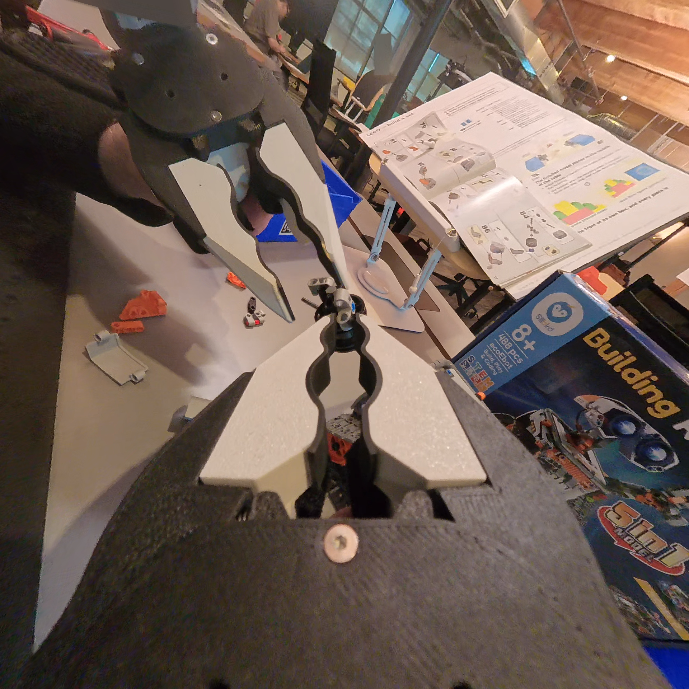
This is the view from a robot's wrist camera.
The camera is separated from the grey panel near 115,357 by 0.24 meters.
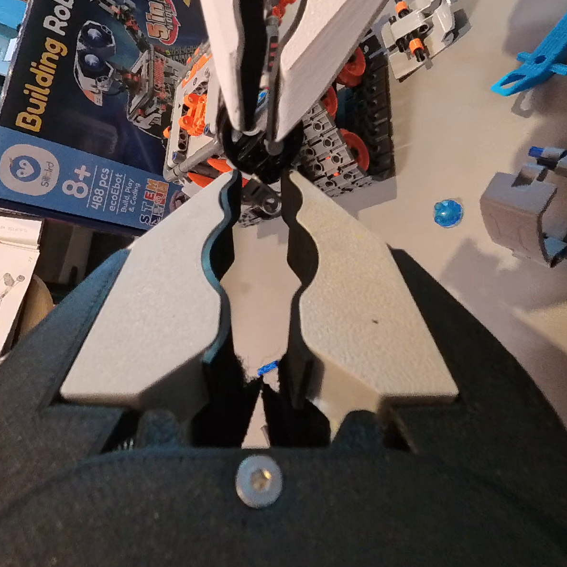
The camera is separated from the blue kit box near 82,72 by 0.32 meters.
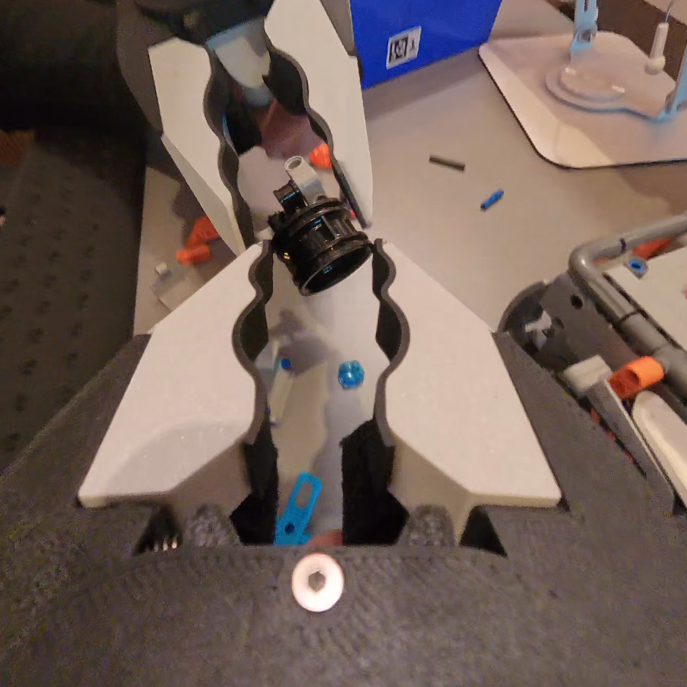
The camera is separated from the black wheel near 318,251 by 0.13 meters.
